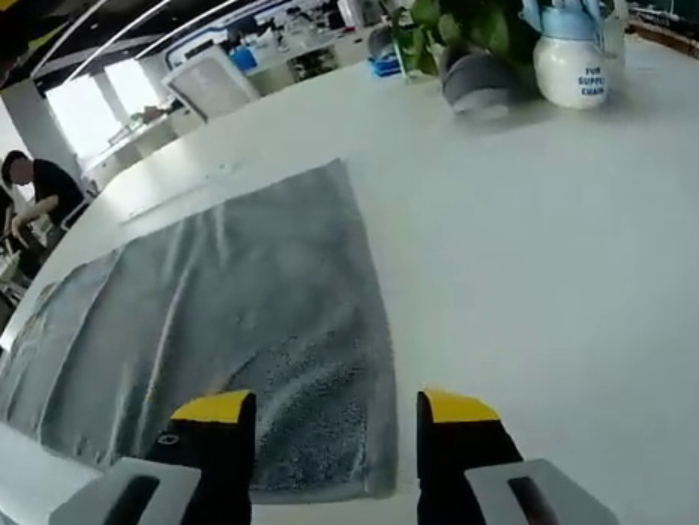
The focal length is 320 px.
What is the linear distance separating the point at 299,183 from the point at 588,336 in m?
0.322

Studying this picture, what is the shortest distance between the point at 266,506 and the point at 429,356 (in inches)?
4.78

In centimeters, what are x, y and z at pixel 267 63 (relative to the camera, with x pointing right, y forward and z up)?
(-78.2, 263.8, 198.0)

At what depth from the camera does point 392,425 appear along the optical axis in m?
0.144

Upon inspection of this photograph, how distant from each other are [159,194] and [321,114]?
0.355 metres

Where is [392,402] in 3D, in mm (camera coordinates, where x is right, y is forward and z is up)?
(23, 154, -73)

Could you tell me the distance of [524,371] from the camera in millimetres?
141

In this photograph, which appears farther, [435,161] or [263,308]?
[435,161]

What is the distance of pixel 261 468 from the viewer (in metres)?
0.141

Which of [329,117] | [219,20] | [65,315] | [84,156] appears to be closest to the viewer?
[65,315]

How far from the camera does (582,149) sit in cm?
25.0

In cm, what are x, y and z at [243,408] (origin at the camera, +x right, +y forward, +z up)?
(-3.5, 9.4, -4.9)

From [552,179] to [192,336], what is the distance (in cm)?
33.4

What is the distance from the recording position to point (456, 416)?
8.8 centimetres

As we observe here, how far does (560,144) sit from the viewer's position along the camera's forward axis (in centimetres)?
26.6

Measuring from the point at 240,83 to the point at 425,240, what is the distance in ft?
3.617

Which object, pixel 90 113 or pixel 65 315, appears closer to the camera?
pixel 65 315

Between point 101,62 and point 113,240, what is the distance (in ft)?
20.807

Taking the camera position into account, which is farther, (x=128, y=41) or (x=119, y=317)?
(x=128, y=41)

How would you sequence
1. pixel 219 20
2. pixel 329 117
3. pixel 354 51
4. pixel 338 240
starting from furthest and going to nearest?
pixel 219 20 → pixel 354 51 → pixel 329 117 → pixel 338 240

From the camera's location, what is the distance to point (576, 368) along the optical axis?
13.0cm

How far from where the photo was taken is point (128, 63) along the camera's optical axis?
4.217m

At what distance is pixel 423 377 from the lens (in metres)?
0.159
